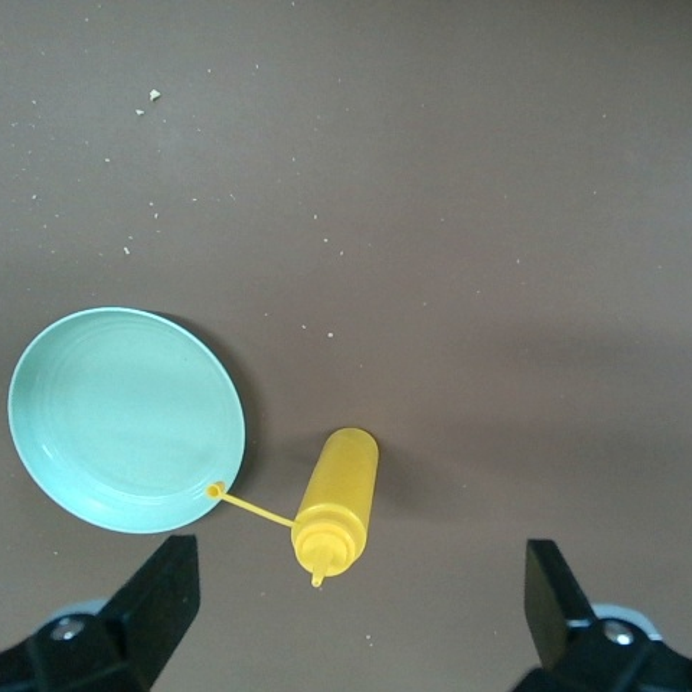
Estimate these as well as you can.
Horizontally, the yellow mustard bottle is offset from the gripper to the left.
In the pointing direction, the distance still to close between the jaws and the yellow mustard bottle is 17.6cm.
